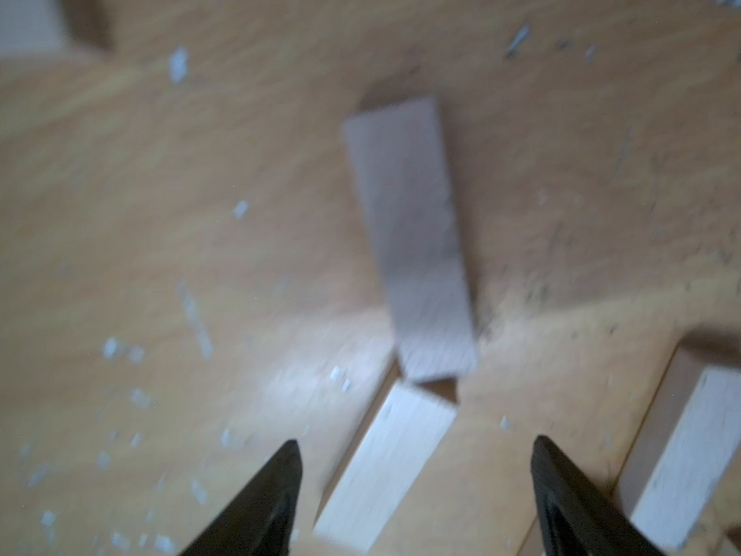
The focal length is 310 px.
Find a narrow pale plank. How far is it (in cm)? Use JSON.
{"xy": [405, 181], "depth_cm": 9.7}
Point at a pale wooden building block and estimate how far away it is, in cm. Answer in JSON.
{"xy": [409, 418], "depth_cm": 12.5}
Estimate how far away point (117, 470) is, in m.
0.153
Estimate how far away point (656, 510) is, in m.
0.137
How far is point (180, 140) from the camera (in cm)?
10.7
